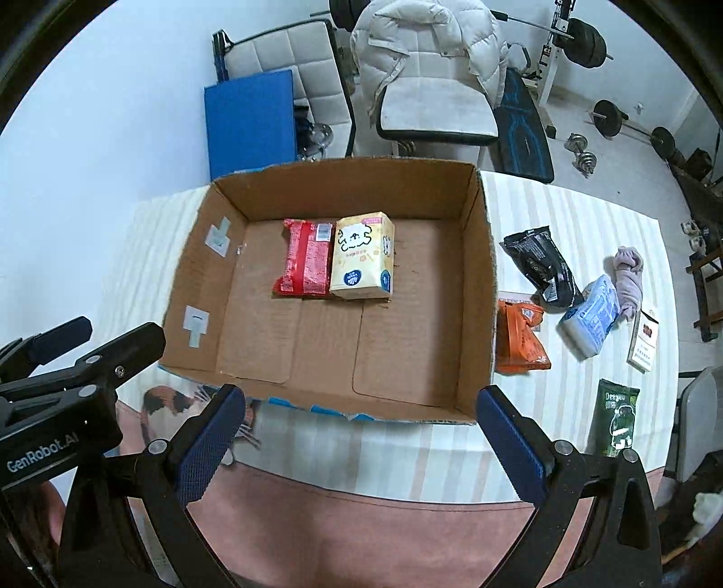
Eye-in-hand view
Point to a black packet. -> (542,267)
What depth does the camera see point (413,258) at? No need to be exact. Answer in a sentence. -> The camera is separated from point (413,258) by 33 cm.
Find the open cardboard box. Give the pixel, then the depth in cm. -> (479,290), 24 cm
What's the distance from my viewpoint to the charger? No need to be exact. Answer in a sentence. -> This image doesn't seem to have a charger in it.
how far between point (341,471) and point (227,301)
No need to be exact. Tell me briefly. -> Straight-line distance, point (341,471) to point (227,301): 27 cm.
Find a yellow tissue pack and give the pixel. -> (363,256)
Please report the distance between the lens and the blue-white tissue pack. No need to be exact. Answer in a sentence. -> The depth at the blue-white tissue pack is 25 cm.
